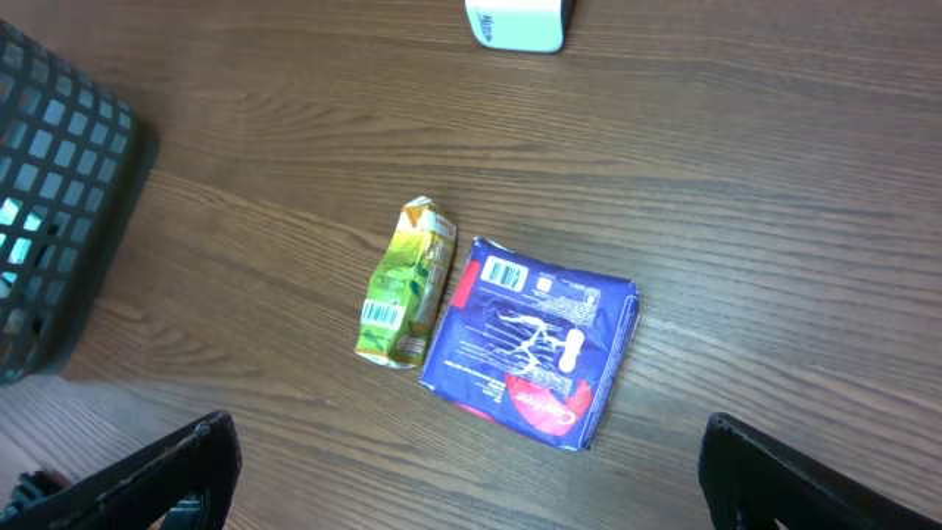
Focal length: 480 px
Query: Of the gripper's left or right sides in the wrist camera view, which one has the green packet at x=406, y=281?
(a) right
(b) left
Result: b
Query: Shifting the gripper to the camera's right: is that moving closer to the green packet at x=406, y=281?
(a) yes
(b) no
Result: b
